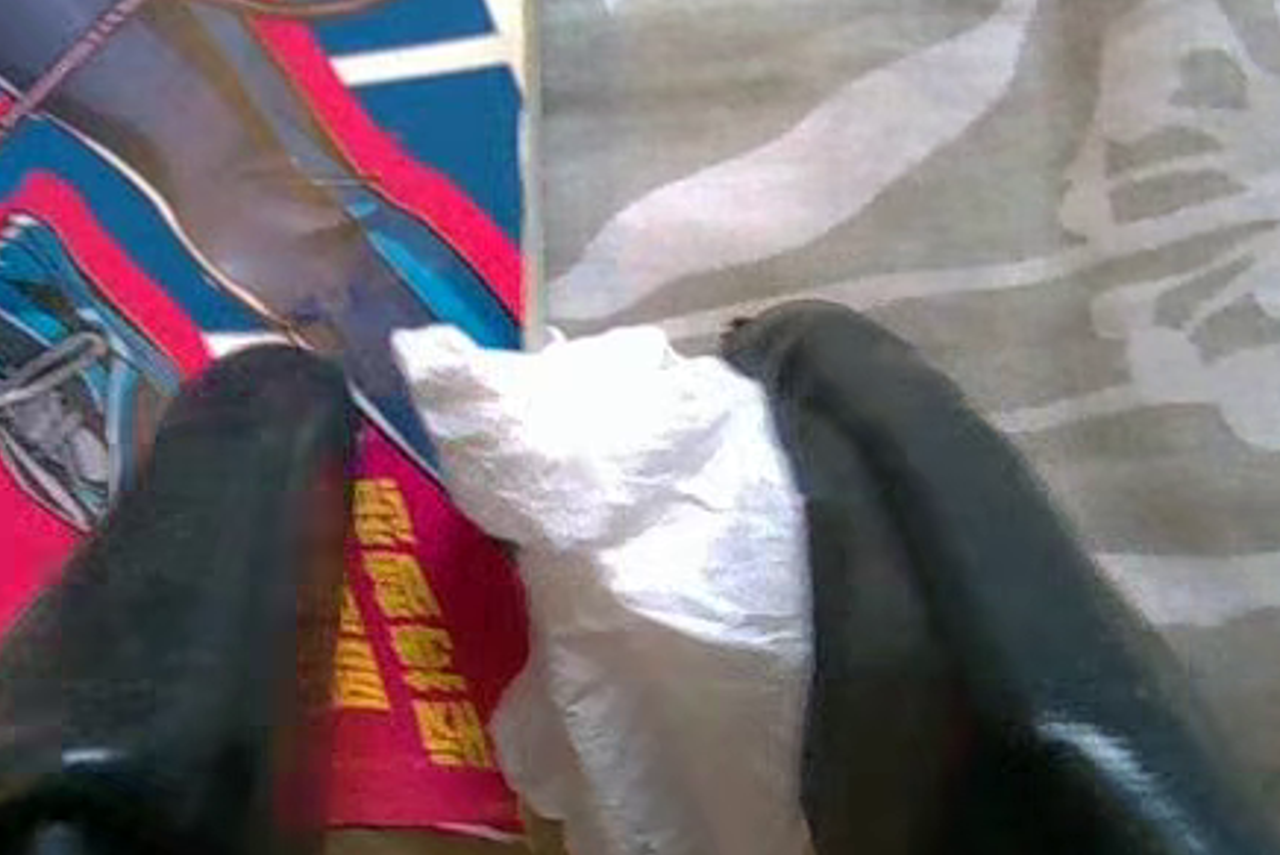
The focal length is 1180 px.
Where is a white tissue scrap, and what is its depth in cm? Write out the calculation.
Pixel: (620, 456)
Opposite edges: (533, 627), (806, 556)
Apparent span = √((806 − 533)² + (627 − 556)²) = 282 px
Actual span ≈ 2.0 cm
Depth = focal length × actual span ÷ apparent span = 1180 × 2.0 ÷ 282 = 8.4 cm
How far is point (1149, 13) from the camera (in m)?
0.103
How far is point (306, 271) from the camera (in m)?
0.108
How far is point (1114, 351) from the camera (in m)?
0.104
